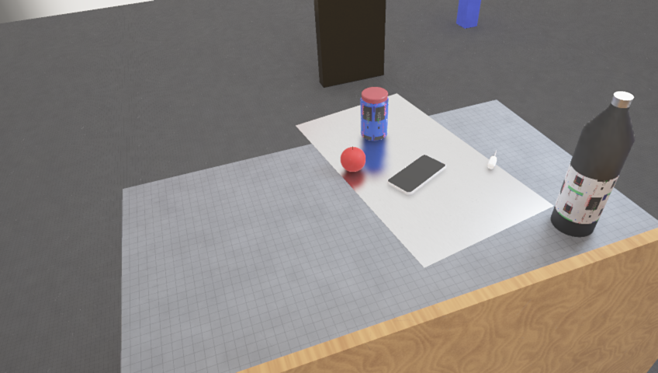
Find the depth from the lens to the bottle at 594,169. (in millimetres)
About 854 millimeters
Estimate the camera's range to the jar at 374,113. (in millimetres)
About 1213 millimeters
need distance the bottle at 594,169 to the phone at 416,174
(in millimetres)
About 400 millimeters
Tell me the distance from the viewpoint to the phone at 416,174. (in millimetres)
About 1139 millimeters
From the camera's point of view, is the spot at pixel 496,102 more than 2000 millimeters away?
No
